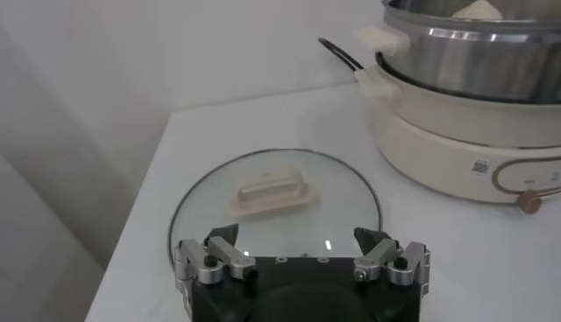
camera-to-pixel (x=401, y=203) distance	0.38 m.
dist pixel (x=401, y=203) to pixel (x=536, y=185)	0.14 m.
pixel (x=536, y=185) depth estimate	0.32 m.
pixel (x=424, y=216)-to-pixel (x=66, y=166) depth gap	0.34 m.
